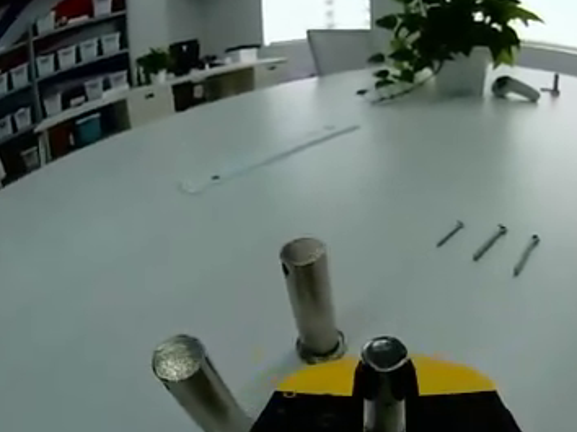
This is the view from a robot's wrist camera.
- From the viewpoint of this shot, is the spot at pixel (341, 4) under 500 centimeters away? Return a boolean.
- true
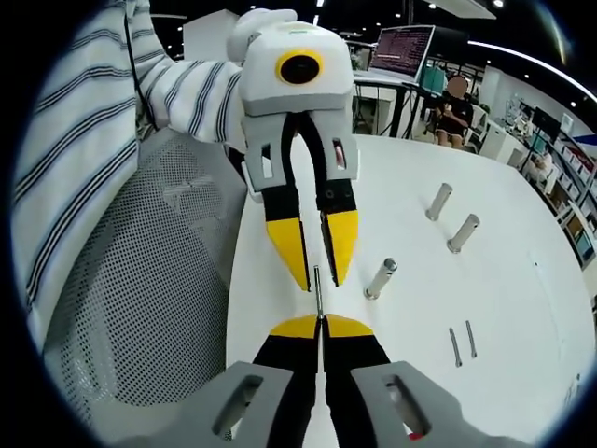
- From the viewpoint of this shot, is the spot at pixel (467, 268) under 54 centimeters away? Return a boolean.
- true
